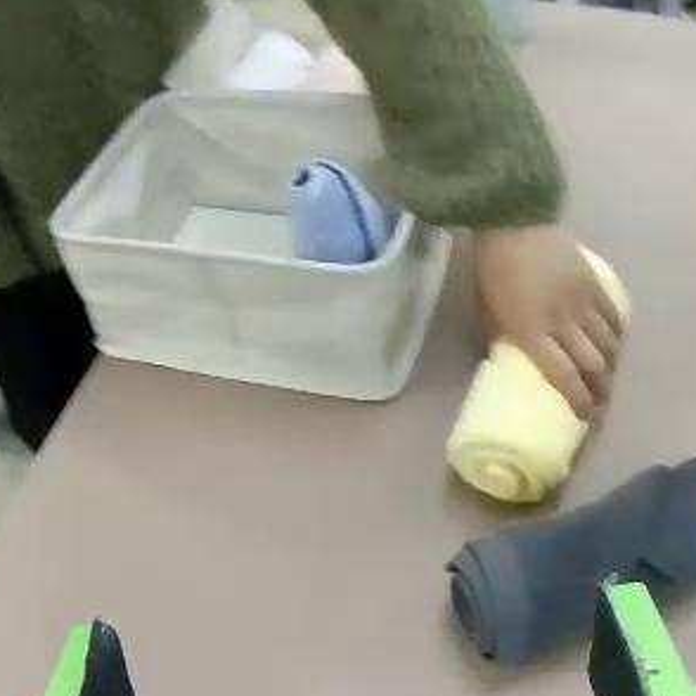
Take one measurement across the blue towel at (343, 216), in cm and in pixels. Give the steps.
Real span ≈ 6.8 cm
Edges: (343, 169), (343, 263)
Span in the image = 263 − 169 = 94 px
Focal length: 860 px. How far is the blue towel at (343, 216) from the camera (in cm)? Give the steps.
Depth = focal length × real span ÷ span in the image = 860 × 6.8 ÷ 94 = 62.2 cm
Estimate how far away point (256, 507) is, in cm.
62.8
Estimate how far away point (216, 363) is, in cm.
70.7
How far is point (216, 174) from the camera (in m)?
0.835
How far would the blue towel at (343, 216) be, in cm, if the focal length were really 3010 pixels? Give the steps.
Depth = focal length × real span ÷ span in the image = 3010 × 6.8 ÷ 94 = 217.7 cm
